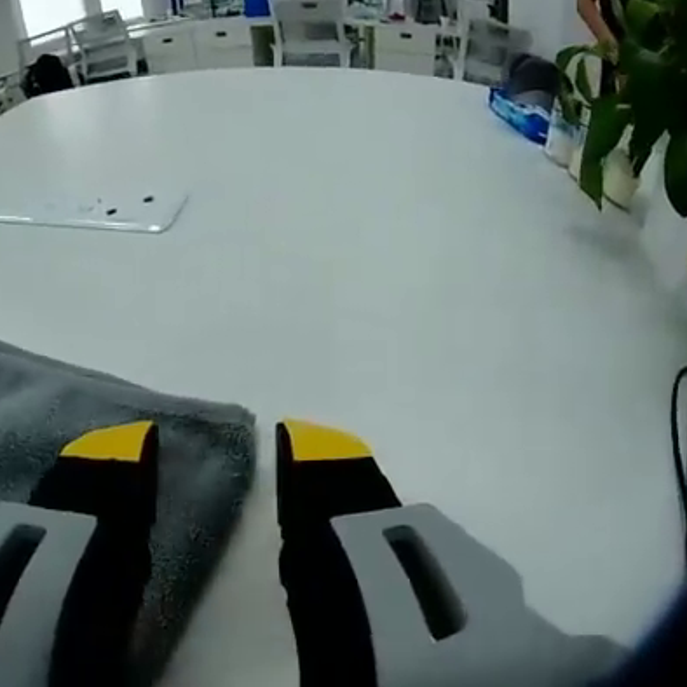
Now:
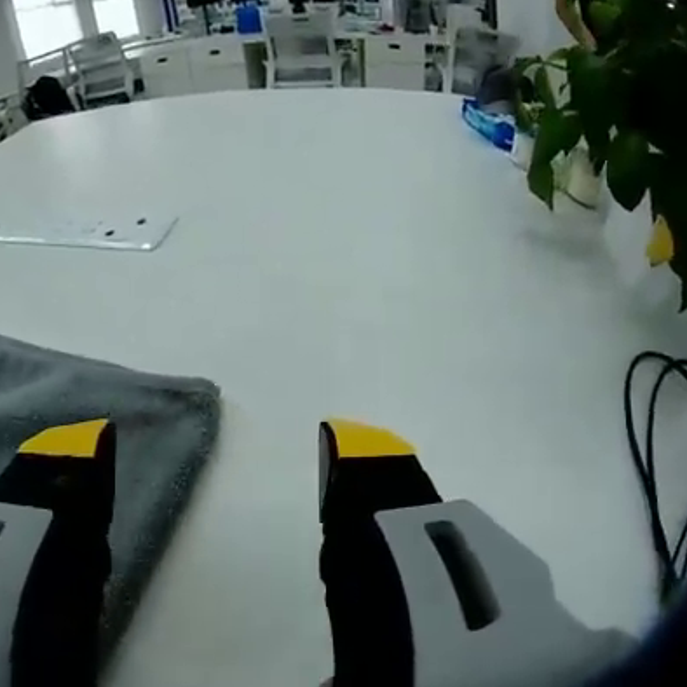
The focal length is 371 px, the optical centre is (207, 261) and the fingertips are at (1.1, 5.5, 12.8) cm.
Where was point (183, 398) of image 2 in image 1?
[210, 431]
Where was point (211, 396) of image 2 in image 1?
[246, 429]
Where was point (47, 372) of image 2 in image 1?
[32, 383]
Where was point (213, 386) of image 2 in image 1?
[248, 415]
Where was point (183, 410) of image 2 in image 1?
[209, 446]
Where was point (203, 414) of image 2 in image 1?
[235, 452]
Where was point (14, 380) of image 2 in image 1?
out of view
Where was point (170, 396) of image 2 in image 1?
[190, 426]
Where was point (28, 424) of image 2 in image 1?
[3, 454]
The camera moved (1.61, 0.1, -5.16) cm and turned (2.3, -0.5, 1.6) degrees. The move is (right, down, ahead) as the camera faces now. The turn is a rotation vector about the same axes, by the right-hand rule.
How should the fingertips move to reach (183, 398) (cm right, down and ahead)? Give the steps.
In image 1: (210, 431)
Lens distortion: small
Without the rotation = (210, 431) rotated by (-2.3, 0.5, -1.6) degrees = (218, 449)
Shift in y = 449 - 398 = 51 px
Pixels from centre = 449 - 261 = 188 px
Depth = (focal length · move down - pixels from centre · move ahead) / shift = (371 · 0.1 - 188 · (-5.16)) / 51 = (37.1 - (-970.08)) / 51 = 1007.18 / 51 = 19.7 cm
Right of the camera ≈ -1.3 cm
Down from the camera ≈ 7.7 cm
From the fingertips = (right, down, depth) - fingertips = (-1.3, 7.7, 19.7) - (1.1, 5.5, 12.8) = (-2.4, 2.2, 6.9) cm
Between the fingers? no
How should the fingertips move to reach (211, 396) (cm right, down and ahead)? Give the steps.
In image 1: (246, 429)
Lens distortion: small
Without the rotation = (246, 429) rotated by (-2.3, 0.5, -1.6) degrees = (255, 446)
Shift in y = 446 - 396 = 50 px
Pixels from centre = 446 - 261 = 185 px
Depth = (focal length · move down - pixels from centre · move ahead) / shift = (371 · 0.1 - 185 · (-5.16)) / 50 = (37.1 - (-954.6)) / 50 = 991.7 / 50 = 19.8 cm
Right of the camera ≈ 0.3 cm
Down from the camera ≈ 7.6 cm
From the fingertips = (right, down, depth) - fingertips = (0.3, 7.6, 19.8) - (1.1, 5.5, 12.8) = (-0.8, 2.1, 7.0) cm
Between the fingers? no
